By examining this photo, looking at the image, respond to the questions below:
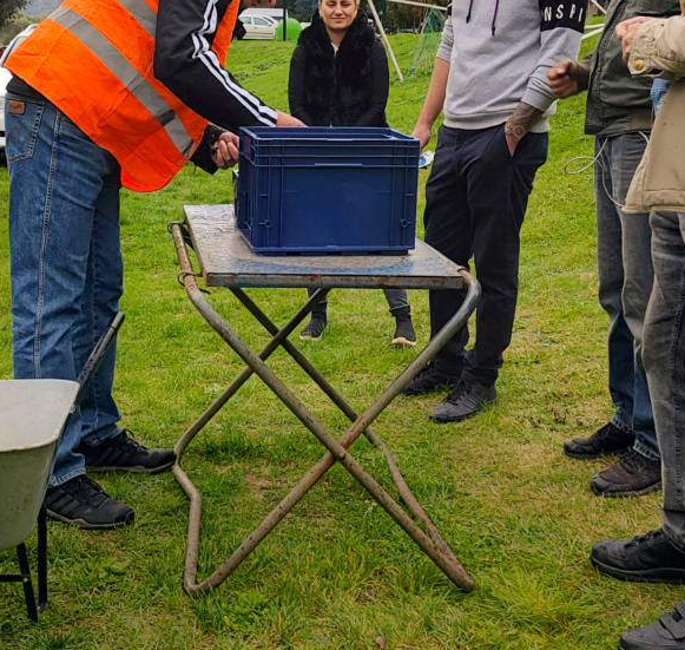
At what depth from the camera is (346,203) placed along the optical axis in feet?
9.10

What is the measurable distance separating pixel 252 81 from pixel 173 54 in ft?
64.0

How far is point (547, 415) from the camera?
449cm

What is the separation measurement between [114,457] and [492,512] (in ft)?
4.73

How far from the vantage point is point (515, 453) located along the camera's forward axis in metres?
4.08

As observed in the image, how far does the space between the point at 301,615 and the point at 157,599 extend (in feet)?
1.42

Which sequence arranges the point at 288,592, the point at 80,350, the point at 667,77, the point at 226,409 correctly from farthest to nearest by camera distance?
the point at 226,409
the point at 80,350
the point at 288,592
the point at 667,77

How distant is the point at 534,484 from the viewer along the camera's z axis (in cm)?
380

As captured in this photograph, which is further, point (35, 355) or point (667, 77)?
point (35, 355)

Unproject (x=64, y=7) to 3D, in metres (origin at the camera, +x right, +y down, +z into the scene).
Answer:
(-0.92, -1.05, 3.21)

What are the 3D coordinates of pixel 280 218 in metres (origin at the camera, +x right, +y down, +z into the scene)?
(-0.17, -0.29, 2.74)

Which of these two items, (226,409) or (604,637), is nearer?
(604,637)

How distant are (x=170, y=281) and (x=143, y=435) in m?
3.05

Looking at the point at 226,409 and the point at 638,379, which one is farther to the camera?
the point at 226,409

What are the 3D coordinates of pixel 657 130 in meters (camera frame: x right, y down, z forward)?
(0.81, -0.50, 2.56)

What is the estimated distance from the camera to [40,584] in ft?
9.14

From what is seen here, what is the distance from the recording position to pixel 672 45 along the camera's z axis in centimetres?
237

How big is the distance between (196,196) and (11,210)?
7.36m

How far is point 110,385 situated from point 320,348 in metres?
1.86

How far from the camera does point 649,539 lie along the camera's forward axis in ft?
10.1

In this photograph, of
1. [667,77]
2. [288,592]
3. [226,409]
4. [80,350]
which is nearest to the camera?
[667,77]

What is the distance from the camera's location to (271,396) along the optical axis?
186 inches

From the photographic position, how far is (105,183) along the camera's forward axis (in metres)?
3.45
